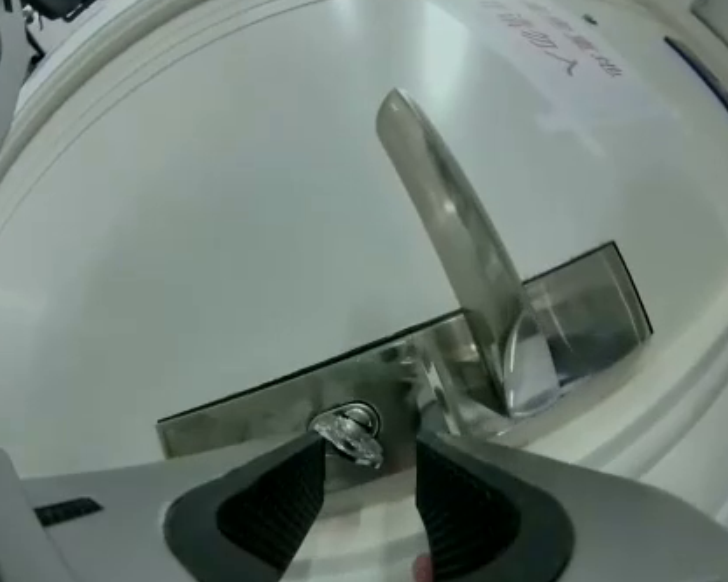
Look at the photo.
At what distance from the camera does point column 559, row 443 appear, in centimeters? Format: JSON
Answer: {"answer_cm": 11}
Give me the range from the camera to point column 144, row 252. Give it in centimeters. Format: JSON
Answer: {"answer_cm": 17}
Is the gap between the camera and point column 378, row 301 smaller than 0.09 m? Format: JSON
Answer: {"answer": false}
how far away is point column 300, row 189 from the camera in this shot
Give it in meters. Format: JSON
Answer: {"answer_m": 0.17}
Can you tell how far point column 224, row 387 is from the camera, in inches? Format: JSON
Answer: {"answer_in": 6}
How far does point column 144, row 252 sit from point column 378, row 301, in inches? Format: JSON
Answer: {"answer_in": 7}
